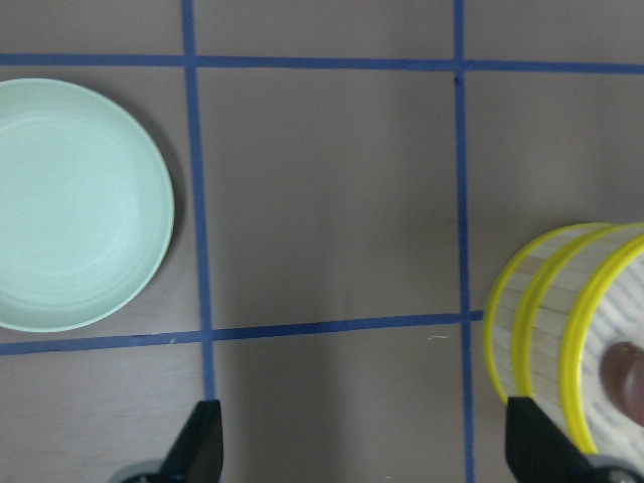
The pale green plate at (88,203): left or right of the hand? Left
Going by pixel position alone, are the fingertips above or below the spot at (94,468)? Above
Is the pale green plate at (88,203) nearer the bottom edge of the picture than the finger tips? No
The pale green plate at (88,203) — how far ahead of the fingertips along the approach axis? 0.241 meters
